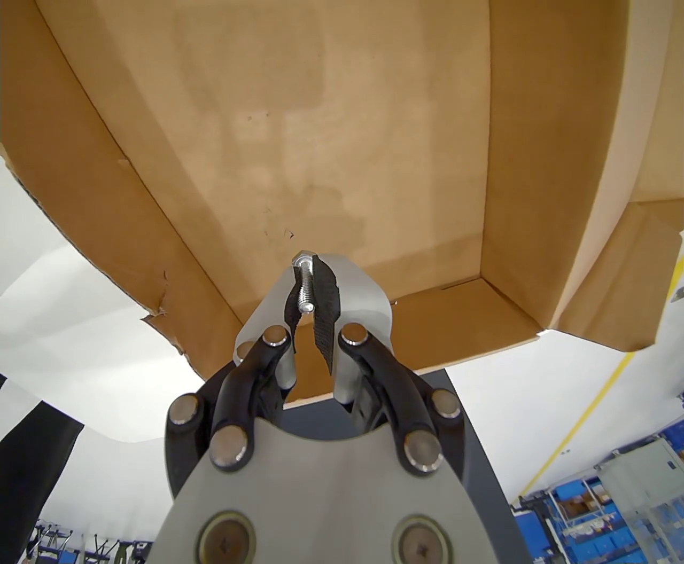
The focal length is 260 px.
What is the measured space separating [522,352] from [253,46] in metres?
2.060

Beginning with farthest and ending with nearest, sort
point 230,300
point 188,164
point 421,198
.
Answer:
1. point 230,300
2. point 421,198
3. point 188,164

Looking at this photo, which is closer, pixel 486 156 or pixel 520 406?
pixel 486 156

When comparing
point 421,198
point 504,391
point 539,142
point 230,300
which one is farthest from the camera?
point 504,391

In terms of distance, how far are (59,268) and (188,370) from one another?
0.451ft

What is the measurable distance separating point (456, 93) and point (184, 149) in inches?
6.02

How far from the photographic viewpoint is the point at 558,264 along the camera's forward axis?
134 millimetres

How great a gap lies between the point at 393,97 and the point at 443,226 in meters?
0.090

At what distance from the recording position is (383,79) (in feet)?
0.425

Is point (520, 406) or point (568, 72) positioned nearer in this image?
point (568, 72)

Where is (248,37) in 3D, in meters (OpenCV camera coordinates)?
(-0.037, -0.110, 0.115)

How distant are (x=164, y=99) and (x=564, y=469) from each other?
5667mm

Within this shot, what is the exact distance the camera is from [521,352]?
1592mm

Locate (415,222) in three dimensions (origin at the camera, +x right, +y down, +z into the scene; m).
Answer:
(0.060, -0.035, 0.178)

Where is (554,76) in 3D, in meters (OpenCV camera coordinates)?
(0.098, -0.085, 0.100)

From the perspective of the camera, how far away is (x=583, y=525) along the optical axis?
3.539 metres

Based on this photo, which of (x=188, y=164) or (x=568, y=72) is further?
(x=188, y=164)

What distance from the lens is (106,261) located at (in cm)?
11.0

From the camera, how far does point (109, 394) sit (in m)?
0.274

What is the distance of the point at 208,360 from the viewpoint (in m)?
0.160

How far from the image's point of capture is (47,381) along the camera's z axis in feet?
0.834

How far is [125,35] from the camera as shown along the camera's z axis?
0.109 meters

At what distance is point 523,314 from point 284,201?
181 mm
